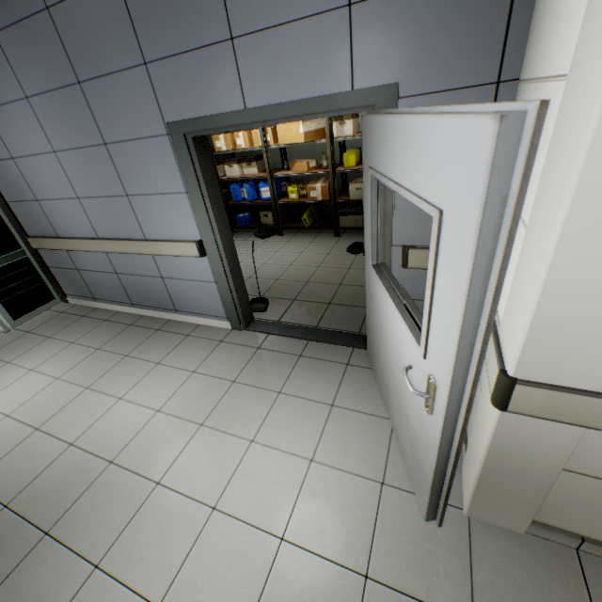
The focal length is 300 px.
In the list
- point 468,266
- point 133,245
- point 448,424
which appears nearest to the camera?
point 468,266

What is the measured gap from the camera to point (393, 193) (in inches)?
84.5

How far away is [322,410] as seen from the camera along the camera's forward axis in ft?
8.25

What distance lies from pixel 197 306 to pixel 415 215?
2709 mm

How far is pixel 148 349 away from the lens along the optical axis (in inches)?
140

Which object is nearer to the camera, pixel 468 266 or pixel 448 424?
pixel 468 266

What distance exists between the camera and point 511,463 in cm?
141

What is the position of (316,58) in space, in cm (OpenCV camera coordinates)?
(10, -155, 192)

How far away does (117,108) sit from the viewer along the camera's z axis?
2.66 metres

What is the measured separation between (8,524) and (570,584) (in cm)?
339

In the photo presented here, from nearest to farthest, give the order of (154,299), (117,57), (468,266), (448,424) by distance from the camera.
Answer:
(468,266), (448,424), (117,57), (154,299)

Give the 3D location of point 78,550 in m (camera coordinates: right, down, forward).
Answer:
(-1.39, 1.56, 1.88)

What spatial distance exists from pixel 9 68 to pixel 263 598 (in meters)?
4.75

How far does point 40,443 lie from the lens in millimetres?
2611

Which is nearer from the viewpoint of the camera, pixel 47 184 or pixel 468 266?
pixel 468 266

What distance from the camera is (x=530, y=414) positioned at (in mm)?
1202

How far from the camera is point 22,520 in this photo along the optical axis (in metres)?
2.08

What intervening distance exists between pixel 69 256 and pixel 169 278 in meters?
1.79

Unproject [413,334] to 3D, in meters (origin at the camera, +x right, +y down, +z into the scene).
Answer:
(0.55, 0.16, 1.47)

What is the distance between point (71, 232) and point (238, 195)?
3127 mm

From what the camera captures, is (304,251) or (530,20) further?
(304,251)

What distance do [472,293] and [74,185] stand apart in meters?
4.15

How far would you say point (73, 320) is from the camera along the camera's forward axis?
4402 mm
